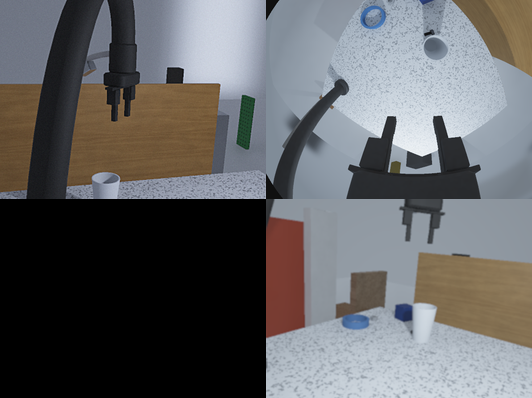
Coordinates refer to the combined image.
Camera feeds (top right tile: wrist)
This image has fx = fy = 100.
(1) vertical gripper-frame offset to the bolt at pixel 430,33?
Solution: up by 125 millimeters
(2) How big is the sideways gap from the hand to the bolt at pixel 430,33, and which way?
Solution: right by 54 millimeters
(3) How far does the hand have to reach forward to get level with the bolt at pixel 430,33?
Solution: 277 millimeters
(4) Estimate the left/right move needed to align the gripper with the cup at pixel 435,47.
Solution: right by 80 millimeters
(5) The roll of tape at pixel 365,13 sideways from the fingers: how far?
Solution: left by 179 millimeters
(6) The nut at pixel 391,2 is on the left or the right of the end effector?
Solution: left
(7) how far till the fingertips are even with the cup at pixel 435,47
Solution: 289 millimeters
